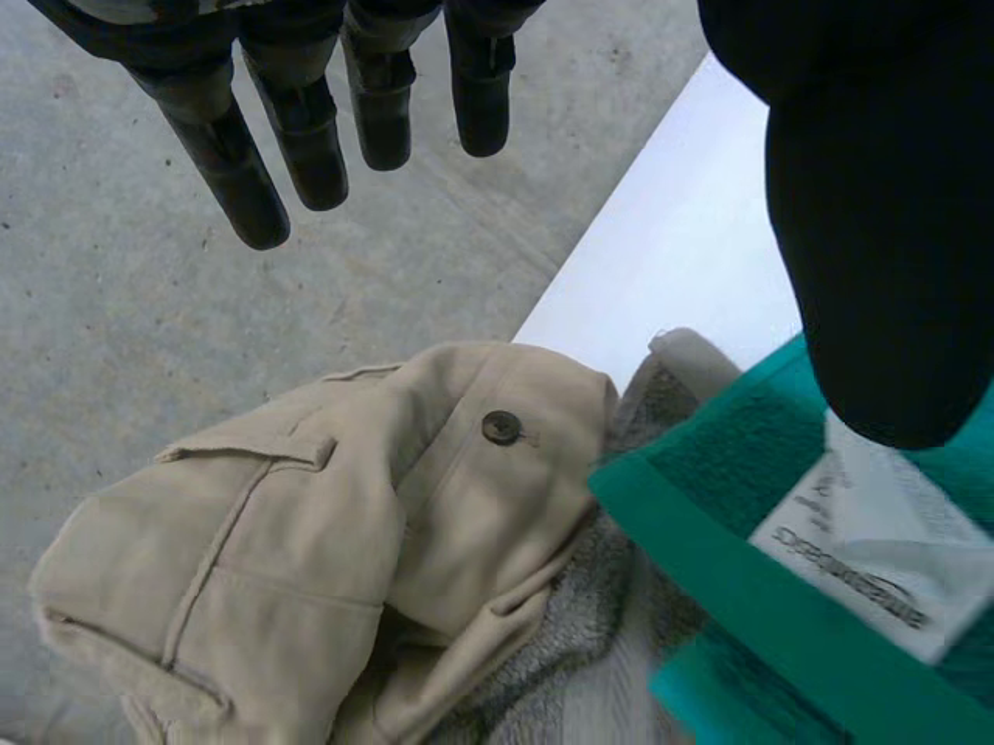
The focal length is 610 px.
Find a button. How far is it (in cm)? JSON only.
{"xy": [502, 427], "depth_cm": 23.6}
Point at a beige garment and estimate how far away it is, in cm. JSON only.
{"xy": [344, 520], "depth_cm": 17.3}
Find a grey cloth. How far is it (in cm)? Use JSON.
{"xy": [570, 689], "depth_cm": 19.3}
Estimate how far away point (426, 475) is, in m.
0.206
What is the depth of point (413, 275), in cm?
54.7
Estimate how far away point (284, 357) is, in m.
0.516
